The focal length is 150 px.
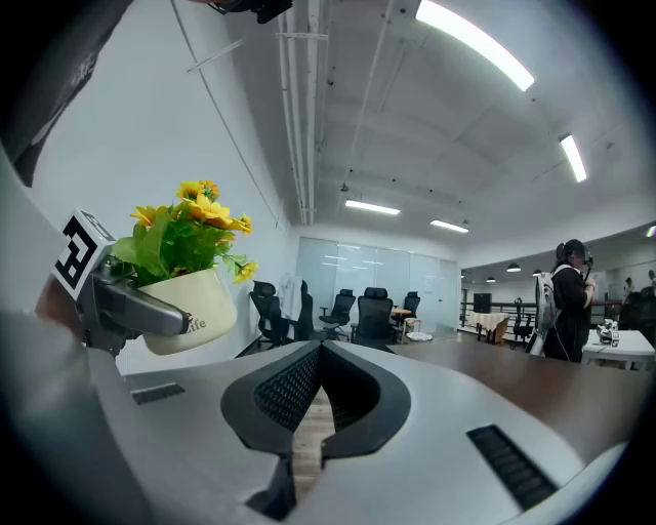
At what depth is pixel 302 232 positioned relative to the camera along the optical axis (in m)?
4.311

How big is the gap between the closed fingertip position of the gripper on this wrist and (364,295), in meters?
2.395

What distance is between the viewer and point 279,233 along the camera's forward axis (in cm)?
308.5

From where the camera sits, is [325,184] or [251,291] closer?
[251,291]

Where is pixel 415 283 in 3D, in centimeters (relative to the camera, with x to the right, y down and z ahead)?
(271.7, 64.9, 433.9)

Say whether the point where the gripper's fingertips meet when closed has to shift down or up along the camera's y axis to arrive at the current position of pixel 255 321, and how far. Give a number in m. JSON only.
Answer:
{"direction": "down", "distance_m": 0.914}

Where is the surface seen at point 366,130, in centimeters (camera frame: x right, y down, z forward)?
(71.8, -238.9, 226.4)

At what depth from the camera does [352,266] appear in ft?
14.017

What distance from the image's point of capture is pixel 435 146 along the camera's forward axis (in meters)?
2.180

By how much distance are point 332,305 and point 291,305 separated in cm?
273.9

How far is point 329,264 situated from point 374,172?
8.552 feet

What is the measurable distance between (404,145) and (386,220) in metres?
2.408

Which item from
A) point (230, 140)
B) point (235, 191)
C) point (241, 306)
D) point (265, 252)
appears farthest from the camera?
point (265, 252)

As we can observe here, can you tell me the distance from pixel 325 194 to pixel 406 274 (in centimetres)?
340.1

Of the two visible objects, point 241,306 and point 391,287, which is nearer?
point 241,306

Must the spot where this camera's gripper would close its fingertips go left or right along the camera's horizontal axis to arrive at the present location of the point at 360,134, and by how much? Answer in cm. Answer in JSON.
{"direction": "right", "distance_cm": 63.0}

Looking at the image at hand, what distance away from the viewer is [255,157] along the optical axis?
1504 millimetres

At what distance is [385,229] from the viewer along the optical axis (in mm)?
4522

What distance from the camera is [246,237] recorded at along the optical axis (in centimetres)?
165.3

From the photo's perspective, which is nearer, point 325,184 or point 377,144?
point 377,144

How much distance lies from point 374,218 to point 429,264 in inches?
91.77

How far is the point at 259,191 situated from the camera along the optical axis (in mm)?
1817

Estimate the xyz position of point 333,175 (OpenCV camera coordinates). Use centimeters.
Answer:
(16.5, -211.2, 348.7)

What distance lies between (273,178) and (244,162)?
0.975 meters

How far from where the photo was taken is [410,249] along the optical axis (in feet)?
14.732

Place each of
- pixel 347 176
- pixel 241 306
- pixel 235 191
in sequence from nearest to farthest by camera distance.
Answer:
1. pixel 235 191
2. pixel 241 306
3. pixel 347 176

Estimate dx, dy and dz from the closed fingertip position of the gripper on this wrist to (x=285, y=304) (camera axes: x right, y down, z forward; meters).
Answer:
(-0.394, 0.351, 1.338)
